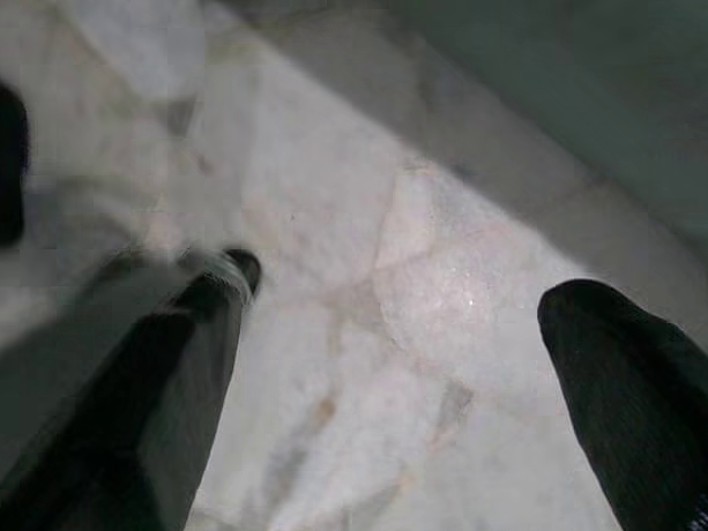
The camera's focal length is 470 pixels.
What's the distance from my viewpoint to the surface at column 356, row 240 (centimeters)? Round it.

Approximately 62 cm.

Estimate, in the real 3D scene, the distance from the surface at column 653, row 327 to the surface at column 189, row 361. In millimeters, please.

Approximately 74 mm.

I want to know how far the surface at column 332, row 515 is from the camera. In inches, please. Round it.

Approximately 25 in.

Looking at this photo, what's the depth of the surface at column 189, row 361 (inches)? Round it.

Approximately 3 in.

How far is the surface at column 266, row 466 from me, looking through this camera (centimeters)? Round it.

Approximately 63 cm.

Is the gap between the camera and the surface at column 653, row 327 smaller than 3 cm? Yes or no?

No.

